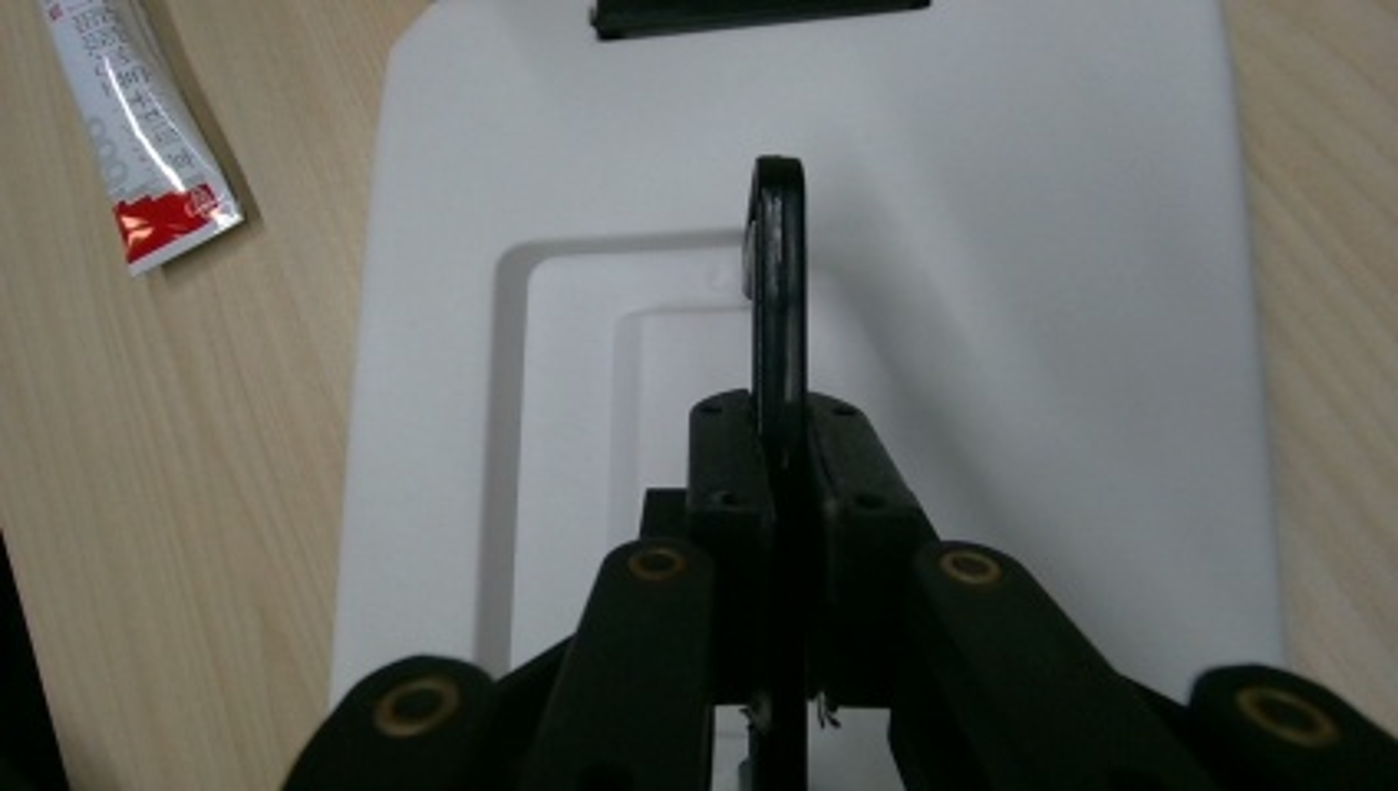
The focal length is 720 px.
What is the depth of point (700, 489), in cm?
8.1
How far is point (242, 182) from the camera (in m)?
0.200
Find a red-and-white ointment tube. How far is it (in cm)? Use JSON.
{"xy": [166, 186], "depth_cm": 19.3}
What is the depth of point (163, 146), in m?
0.193
